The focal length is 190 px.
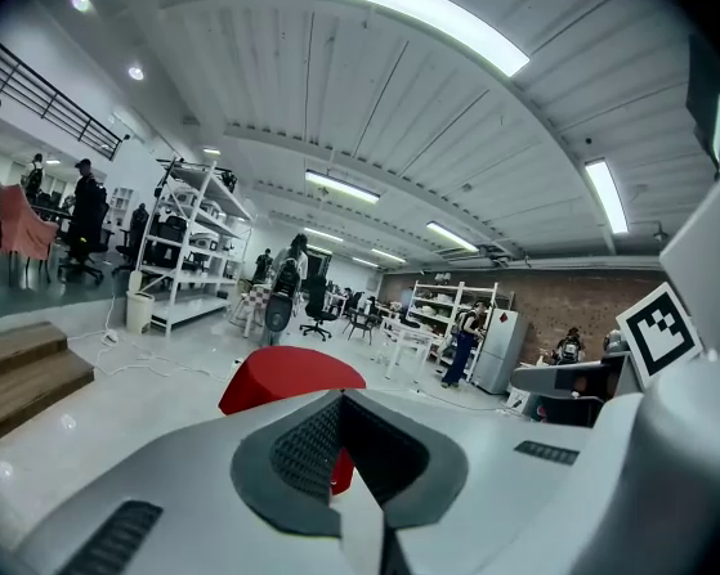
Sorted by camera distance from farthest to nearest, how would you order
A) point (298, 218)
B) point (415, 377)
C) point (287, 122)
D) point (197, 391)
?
point (298, 218), point (415, 377), point (287, 122), point (197, 391)

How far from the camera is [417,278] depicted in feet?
18.453

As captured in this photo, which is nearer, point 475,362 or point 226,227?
point 226,227

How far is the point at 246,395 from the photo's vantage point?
1.684 ft

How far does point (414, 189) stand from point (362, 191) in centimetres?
74.7

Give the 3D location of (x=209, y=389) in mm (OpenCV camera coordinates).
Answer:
(-1079, 734, 1048)

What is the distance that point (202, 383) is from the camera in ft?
3.497

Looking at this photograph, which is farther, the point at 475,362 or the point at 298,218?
the point at 298,218

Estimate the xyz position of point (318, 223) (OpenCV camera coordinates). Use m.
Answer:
(-1.080, -1.740, 5.001)

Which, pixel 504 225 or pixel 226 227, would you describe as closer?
pixel 226 227

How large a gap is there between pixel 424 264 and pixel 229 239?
496.3cm

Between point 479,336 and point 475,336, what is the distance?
0.066 metres

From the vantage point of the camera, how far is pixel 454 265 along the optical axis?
5167 millimetres

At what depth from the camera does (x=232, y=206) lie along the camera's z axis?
2515 mm

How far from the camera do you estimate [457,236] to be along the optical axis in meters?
3.179

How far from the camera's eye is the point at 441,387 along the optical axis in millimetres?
2610

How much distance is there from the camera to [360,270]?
5.936 metres

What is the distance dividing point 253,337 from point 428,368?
10.256 ft

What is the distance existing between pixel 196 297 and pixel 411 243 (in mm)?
4579

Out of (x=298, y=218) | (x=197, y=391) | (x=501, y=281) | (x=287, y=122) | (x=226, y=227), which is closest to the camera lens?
(x=197, y=391)

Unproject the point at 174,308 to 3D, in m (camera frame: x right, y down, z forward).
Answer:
(-2.172, 0.213, 1.687)

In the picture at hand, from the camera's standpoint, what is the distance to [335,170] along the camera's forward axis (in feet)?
9.248

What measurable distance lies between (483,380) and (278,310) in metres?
3.486
